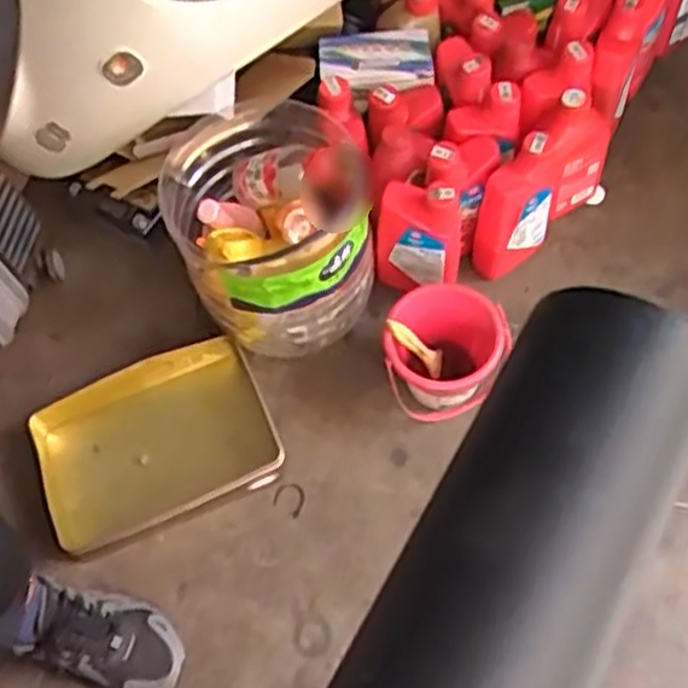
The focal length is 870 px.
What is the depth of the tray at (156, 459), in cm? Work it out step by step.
Opposite edges: (42, 490), (265, 403)
Physical span ≈ 32.4 cm
Span in the image = √((265 − 42)² + (490 − 403)²) = 239 px
Depth = focal length × physical span / span in the image = 870 × 32.4 / 239 = 117.9 cm
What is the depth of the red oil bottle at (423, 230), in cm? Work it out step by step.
Opposite edges: (405, 182), (405, 291)
Physical span ≈ 14.7 cm
Span in the image = 291 − 182 = 109 px
Depth = focal length × physical span / span in the image = 870 × 14.7 / 109 = 117.3 cm
